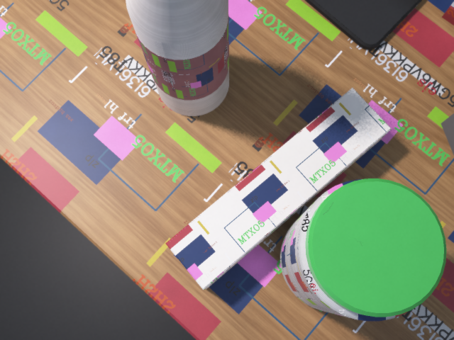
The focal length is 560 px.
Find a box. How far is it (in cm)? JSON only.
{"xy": [277, 188], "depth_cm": 40.3}
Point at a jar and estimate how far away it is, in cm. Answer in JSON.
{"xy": [365, 251], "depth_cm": 28.9}
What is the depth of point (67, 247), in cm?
104.0
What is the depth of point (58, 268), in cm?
103.2
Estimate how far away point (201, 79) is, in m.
0.381
